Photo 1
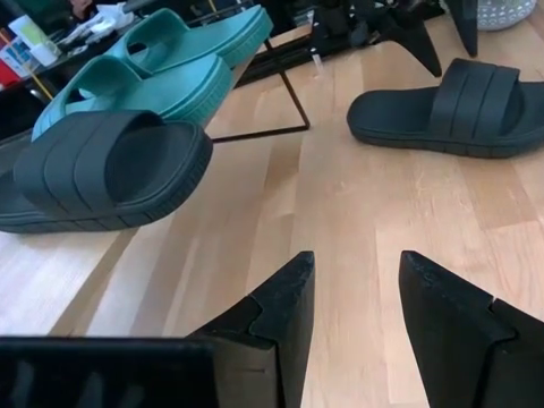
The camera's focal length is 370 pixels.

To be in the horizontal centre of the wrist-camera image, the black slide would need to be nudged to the right.
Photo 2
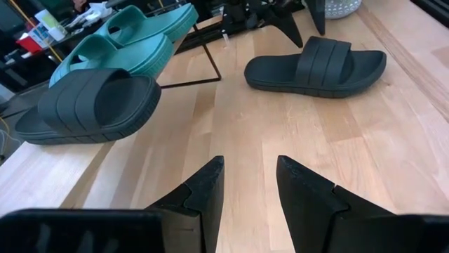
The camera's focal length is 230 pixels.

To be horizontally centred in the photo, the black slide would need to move right.
